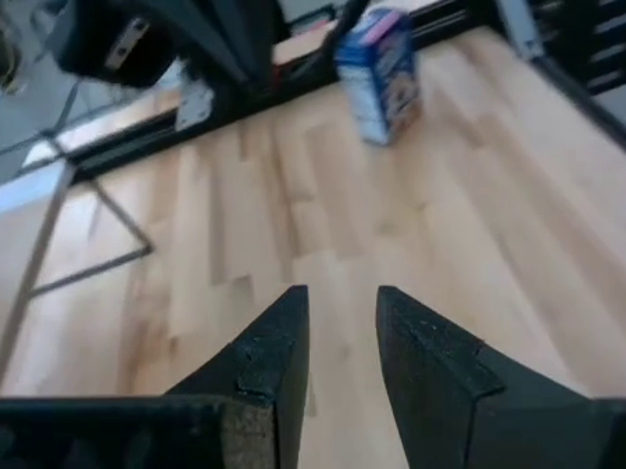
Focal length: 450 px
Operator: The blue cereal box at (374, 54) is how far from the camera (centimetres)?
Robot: approximately 42.8 centimetres
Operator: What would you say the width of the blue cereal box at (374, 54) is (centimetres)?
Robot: approximately 8.2 centimetres
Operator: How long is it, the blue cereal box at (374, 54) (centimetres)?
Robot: approximately 13.5 centimetres
